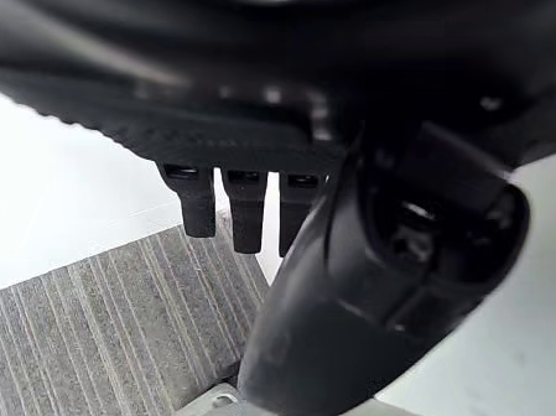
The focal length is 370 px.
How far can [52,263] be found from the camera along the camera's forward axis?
618 millimetres

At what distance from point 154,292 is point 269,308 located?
594 millimetres

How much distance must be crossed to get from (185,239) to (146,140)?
0.613 metres

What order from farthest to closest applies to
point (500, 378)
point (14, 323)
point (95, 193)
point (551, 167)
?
point (14, 323) → point (95, 193) → point (500, 378) → point (551, 167)

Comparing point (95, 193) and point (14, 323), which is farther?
point (14, 323)

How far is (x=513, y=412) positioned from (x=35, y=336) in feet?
2.149

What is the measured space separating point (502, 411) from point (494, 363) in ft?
0.075

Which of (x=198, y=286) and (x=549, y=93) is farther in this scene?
(x=198, y=286)

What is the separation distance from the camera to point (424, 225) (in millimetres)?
45

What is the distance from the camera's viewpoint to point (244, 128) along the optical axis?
0.182 feet

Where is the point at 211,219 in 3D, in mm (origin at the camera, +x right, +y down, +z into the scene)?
(-26, 5, 148)

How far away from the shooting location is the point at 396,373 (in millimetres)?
52

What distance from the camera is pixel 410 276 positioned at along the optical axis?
0.043 meters

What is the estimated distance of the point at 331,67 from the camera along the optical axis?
0.046 metres

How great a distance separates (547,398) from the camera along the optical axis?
126mm

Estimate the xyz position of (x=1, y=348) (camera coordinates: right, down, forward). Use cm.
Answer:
(-41.5, 21.3, 57.3)

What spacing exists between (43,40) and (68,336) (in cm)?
65.5

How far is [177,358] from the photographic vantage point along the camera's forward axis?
1.929 feet

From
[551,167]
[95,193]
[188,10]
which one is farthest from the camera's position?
[95,193]

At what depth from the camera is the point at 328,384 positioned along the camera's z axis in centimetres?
6.1

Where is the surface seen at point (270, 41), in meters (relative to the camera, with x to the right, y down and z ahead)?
(-0.001, -0.018, 0.044)

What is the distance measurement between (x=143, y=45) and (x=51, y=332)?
26.45 inches

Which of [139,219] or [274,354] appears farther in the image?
[139,219]
